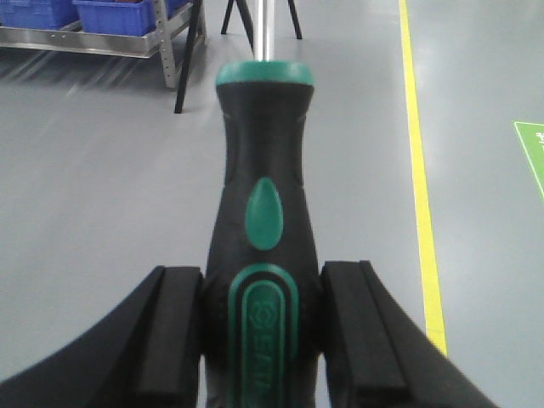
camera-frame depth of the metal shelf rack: 81.9 inches
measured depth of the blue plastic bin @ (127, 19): 78.7 inches
